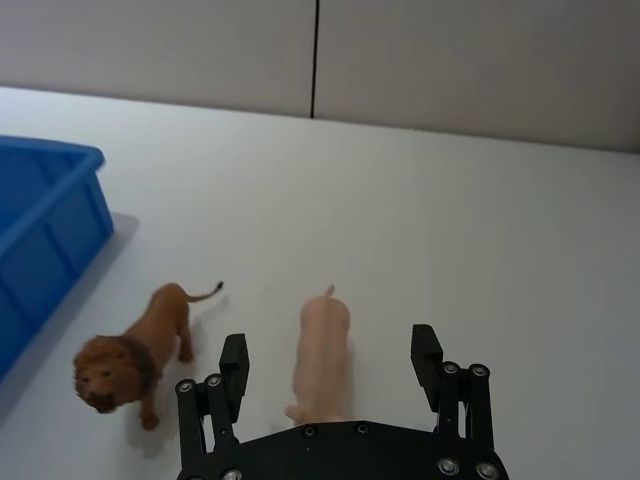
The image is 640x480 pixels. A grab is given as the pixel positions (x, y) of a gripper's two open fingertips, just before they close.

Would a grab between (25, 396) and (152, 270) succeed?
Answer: No

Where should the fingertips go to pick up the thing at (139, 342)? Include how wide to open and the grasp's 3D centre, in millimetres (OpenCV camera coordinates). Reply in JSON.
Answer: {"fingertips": [[68, 419], [188, 284]], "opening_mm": 90, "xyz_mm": [-96, 54, 208]}

